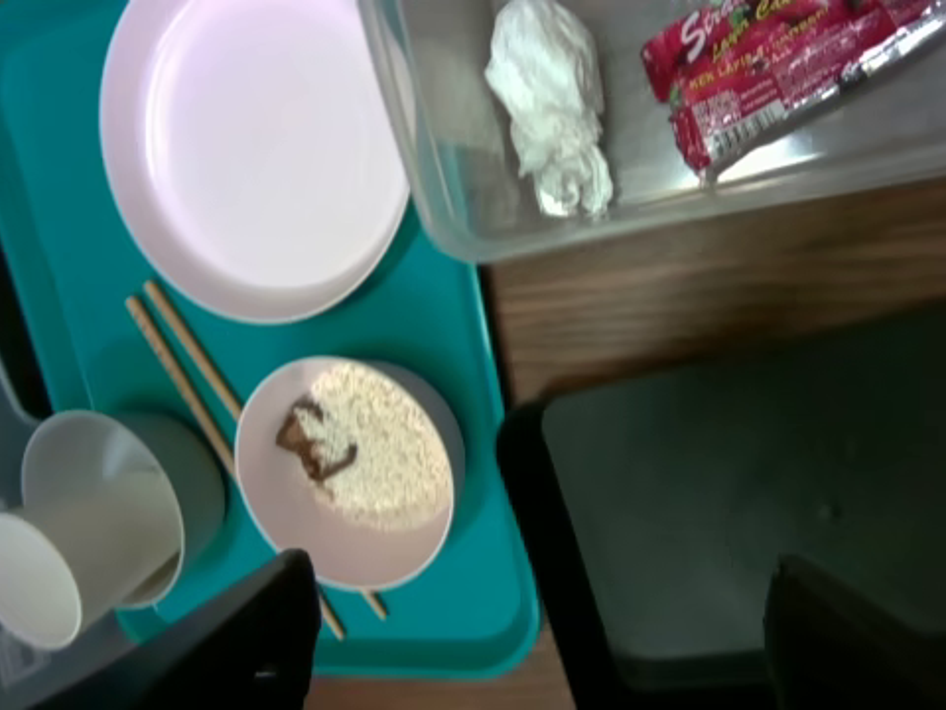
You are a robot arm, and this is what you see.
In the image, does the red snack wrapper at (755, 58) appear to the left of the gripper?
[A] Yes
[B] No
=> B
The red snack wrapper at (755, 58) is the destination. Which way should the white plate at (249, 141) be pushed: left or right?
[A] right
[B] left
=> A
